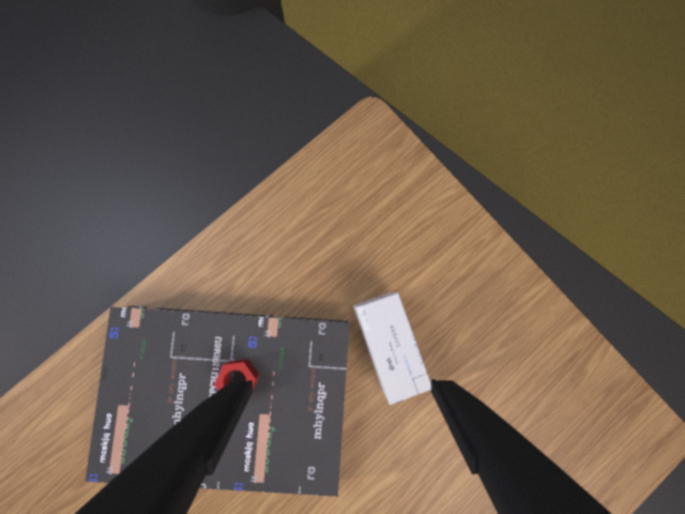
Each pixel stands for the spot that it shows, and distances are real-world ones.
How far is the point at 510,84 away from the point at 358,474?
1364 millimetres

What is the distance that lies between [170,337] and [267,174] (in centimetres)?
15.5

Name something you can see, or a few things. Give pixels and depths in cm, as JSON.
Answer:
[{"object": "box", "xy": [392, 347], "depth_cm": 23.4}, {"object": "book", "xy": [183, 374], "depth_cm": 24.5}, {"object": "nut", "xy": [240, 365], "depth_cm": 23.3}]

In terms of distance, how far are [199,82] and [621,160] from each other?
143.9cm

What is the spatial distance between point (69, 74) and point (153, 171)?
0.121 metres

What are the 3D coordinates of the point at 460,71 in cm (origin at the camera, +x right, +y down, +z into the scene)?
(43.3, -68.0, 118.1)

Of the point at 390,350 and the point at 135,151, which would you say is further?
the point at 135,151

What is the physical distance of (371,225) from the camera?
283 mm

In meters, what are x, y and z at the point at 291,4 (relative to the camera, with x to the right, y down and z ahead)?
(-0.188, -0.931, 1.193)

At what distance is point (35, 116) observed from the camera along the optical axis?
286mm

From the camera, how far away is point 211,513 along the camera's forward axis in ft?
0.837

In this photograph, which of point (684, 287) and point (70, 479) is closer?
point (70, 479)

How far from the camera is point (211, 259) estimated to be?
276 millimetres

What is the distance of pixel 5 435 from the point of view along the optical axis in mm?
257

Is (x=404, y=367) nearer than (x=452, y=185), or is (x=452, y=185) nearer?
(x=404, y=367)

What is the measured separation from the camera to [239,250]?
277 millimetres

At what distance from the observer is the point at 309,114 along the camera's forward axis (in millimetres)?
293

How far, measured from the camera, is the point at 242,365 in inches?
9.18
